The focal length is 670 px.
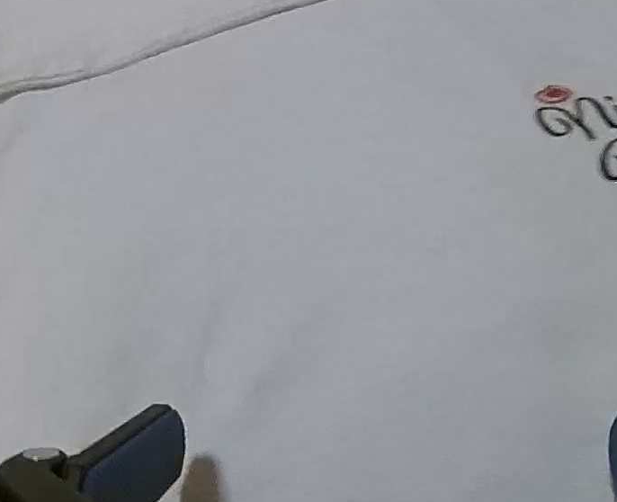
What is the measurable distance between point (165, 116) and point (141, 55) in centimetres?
5.0

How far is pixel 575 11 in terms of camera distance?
0.26 m

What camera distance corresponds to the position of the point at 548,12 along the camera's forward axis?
0.26 meters

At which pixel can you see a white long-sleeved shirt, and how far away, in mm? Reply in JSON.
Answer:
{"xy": [316, 153], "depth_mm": 226}

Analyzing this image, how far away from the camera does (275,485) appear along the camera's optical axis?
0.520ft

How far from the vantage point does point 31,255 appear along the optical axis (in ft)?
0.71

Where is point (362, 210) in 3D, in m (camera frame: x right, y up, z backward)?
(0.016, 0.013, -0.207)

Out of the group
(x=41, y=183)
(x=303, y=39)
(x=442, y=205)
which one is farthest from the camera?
(x=303, y=39)

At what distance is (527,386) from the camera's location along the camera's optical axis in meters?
0.16

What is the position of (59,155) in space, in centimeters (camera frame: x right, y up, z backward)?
(-9.8, 3.7, -24.8)

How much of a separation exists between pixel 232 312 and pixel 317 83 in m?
0.10

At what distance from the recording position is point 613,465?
0.440ft

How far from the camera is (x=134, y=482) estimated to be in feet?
0.41

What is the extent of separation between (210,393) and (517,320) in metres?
0.09

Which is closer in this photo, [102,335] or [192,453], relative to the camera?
[192,453]

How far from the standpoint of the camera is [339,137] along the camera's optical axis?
0.23 m

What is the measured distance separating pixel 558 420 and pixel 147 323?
118 mm

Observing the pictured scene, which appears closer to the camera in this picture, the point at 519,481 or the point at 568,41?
the point at 519,481
